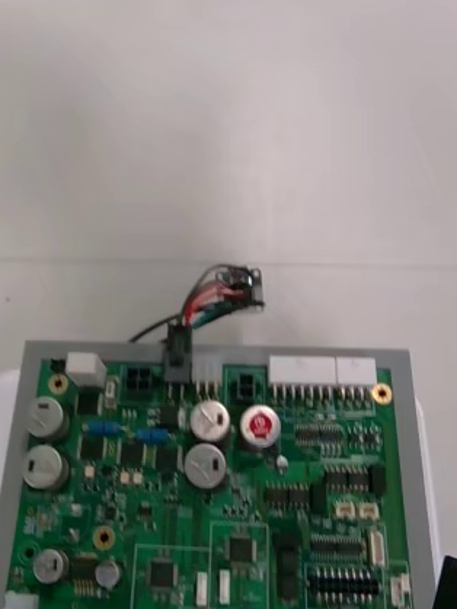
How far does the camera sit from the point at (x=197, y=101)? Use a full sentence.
In this image, the depth of the point at (x=197, y=101) is roughly 21.6 inches.
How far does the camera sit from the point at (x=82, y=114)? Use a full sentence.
In this image, the depth of the point at (x=82, y=114) is roughly 21.4 inches.
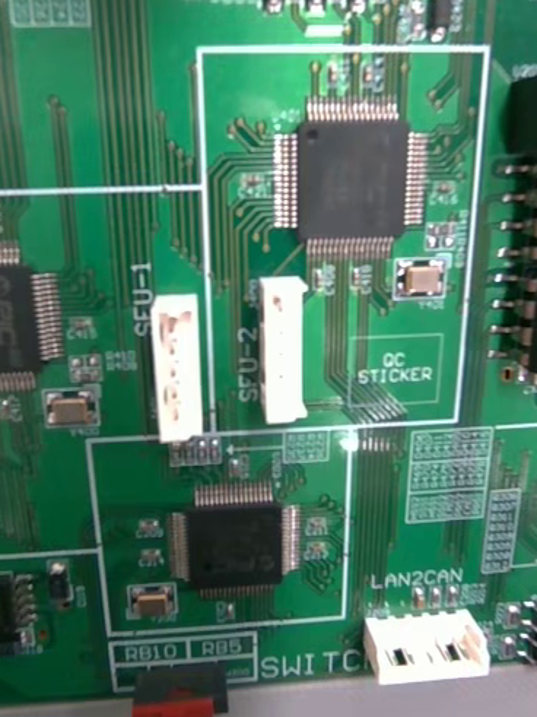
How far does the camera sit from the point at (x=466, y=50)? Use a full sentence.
In this image, the depth of the point at (x=466, y=50) is roughly 1.9 inches.
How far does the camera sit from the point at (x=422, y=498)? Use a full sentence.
In this image, the depth of the point at (x=422, y=498) is roughly 2.4 inches.
